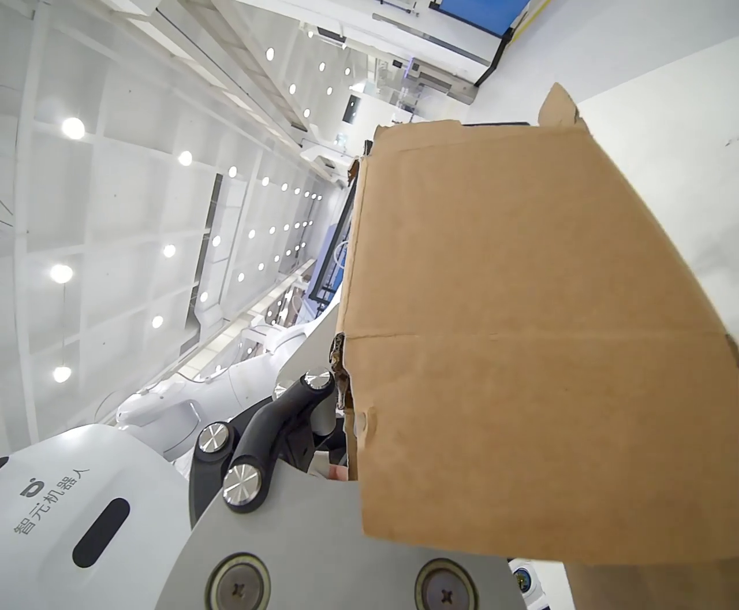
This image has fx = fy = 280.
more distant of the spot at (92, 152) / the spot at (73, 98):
The spot at (92, 152).
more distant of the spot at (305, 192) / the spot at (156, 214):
The spot at (305, 192).
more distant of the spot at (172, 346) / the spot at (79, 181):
The spot at (172, 346).
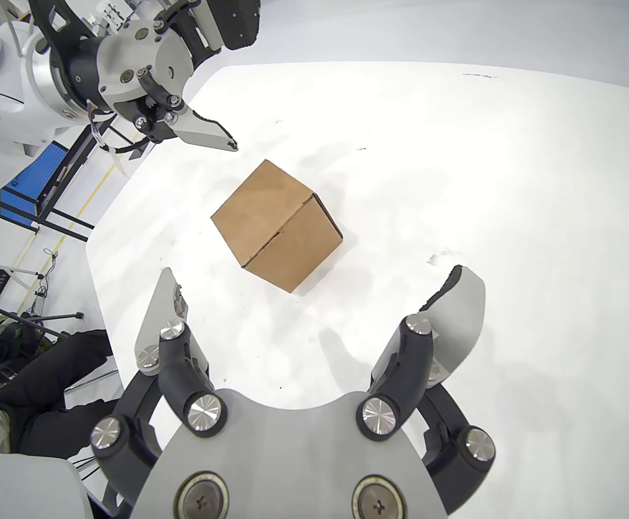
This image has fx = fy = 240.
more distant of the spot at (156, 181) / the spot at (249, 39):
The spot at (156, 181).
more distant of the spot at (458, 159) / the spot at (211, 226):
The spot at (211, 226).
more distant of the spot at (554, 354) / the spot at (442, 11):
The spot at (442, 11).
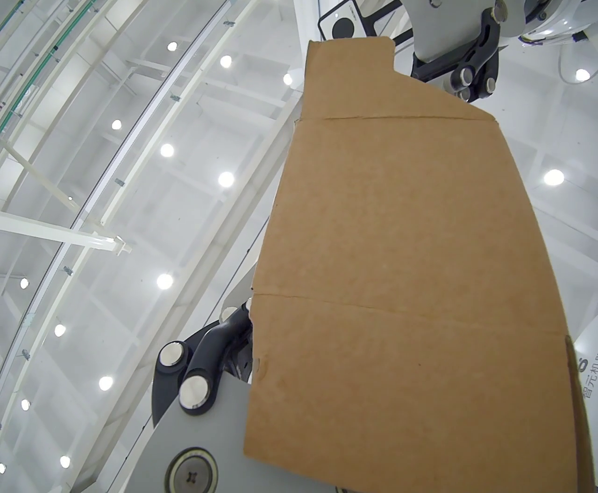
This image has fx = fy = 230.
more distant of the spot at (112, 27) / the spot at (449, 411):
The spot at (112, 27).
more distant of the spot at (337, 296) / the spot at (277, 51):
The spot at (277, 51).
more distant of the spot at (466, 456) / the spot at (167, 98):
The spot at (167, 98).
